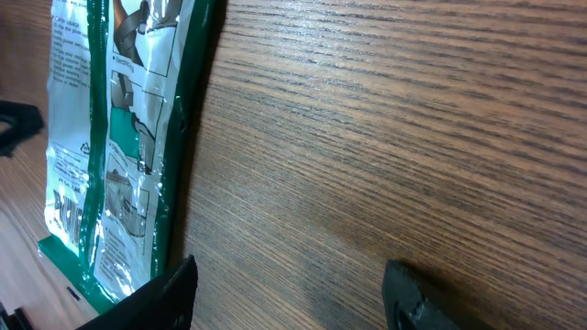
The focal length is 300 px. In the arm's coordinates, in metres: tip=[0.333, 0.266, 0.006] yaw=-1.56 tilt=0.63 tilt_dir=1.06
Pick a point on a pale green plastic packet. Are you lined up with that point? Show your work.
Pale green plastic packet: pixel (129, 42)
Spot straight below the gripper: (318, 251)
Gap right in the picture ≈ -0.094 m
Gap up in the picture ≈ 0.085 m
Picture right, in the arm's axes = (cos(yaw), sin(yaw)) = (cos(-1.56), sin(-1.56)) = (0.011, -1.000)
Picture up, in the arm's axes = (-sin(yaw), cos(yaw)) = (1.000, 0.011)
Move = gap right × picture right + gap up × picture up = -0.094 × (0.011, -1.000) + 0.085 × (1.000, 0.011) = (0.084, 0.095) m
New position = tip + move = (0.333, 0.266) + (0.084, 0.095) = (0.417, 0.361) m
Length of the move = √(0.084² + 0.095²) = 0.127 m
Lined up (within 0.02 m)? 0.127 ≥ 0.02, so no
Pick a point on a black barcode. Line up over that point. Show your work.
Black barcode: pixel (70, 212)
Spot straight below the gripper: (318, 251)
Gap right in the picture ≈ -0.191 m
Gap up in the picture ≈ -0.015 m (measured parallel to the ground, though from here the point appears above the landing spot)
Picture right, in the arm's axes = (cos(yaw), sin(yaw)) = (cos(-1.56), sin(-1.56)) = (0.011, -1.000)
Picture up, in the arm's axes = (-sin(yaw), cos(yaw)) = (1.000, 0.011)
Move = gap right × picture right + gap up × picture up = -0.191 × (0.011, -1.000) + (-0.015) × (1.000, 0.011) = (-0.017, 0.191) m
New position = tip + move = (0.333, 0.266) + (-0.017, 0.191) = (0.316, 0.457) m
Length of the move = √((-0.017)² + 0.191²) = 0.192 m
Lined up already (within 0.02 m)? 0.192 ≥ 0.02, so no
